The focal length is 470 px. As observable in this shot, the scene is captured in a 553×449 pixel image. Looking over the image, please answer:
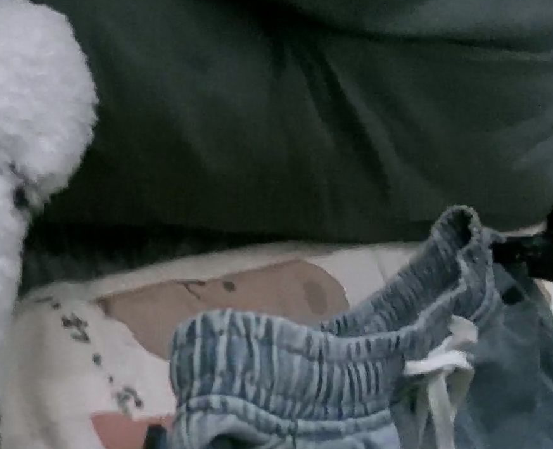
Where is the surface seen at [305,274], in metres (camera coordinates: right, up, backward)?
(0.023, -0.040, -0.384)

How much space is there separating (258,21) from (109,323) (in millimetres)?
223

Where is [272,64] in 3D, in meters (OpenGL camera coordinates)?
(0.001, 0.113, -0.320)

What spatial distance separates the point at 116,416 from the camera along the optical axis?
0.716 ft

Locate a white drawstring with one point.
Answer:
[437,386]

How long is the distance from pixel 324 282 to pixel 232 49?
197mm

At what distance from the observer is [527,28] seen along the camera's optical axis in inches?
14.32

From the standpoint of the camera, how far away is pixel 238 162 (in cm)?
32.6

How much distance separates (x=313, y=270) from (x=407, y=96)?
0.167 meters

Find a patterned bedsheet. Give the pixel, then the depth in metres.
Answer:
(85, 361), 0.232 metres

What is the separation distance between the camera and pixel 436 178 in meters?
0.434

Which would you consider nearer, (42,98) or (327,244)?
(42,98)

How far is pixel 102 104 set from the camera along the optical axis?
259 millimetres

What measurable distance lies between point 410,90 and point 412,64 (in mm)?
23

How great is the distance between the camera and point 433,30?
0.342 metres

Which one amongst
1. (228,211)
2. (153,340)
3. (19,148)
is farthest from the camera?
(228,211)

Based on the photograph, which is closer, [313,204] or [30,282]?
[30,282]

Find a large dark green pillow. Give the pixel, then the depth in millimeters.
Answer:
[313,82], 341 millimeters

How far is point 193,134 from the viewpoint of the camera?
298mm

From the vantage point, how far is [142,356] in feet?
0.845
